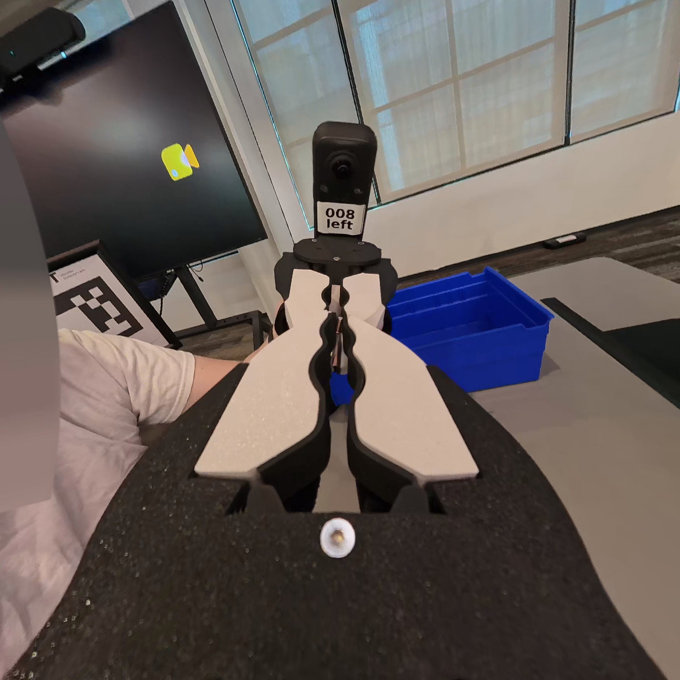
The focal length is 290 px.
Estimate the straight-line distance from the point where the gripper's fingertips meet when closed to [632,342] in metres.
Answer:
0.476

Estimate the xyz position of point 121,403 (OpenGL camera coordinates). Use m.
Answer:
(-0.296, -0.086, -0.386)

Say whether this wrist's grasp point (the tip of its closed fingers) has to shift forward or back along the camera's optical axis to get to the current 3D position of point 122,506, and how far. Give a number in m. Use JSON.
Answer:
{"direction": "back", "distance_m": 0.087}

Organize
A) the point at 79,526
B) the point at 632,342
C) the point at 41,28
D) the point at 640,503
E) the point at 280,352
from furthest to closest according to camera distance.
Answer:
1. the point at 41,28
2. the point at 632,342
3. the point at 79,526
4. the point at 640,503
5. the point at 280,352

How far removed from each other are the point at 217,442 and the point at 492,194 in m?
3.040

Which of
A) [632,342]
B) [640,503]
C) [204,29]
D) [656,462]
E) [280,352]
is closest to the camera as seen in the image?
[280,352]

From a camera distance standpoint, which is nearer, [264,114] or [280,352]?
[280,352]

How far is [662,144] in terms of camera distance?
7.209 feet

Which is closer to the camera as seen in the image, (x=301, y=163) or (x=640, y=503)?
(x=640, y=503)

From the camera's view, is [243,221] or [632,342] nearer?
[632,342]

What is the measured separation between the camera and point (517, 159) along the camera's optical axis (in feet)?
7.882

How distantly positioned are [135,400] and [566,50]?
132.13 inches

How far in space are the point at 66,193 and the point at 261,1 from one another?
6.599 feet

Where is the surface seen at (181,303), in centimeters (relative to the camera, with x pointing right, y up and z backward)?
(-173.1, 40.1, -312.3)

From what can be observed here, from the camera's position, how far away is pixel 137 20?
1180mm

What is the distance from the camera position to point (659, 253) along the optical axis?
1940 millimetres

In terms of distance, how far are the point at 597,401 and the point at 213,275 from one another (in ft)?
10.772

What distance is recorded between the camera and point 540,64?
2118 mm

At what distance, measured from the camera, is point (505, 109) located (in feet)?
7.409

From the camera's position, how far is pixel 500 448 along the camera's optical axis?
0.068m

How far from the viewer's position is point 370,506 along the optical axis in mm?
308

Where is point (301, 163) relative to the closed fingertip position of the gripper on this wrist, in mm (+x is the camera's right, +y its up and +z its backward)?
(-350, 1584, -2438)

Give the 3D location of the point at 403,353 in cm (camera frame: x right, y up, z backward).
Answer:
(2.2, -0.5, -10.0)

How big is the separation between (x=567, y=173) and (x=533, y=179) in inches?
10.27

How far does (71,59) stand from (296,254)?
6.305 ft

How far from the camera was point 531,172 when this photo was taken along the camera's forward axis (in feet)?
7.772

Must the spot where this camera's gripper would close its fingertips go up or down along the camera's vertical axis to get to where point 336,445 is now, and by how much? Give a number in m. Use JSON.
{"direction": "down", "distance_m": 0.159}
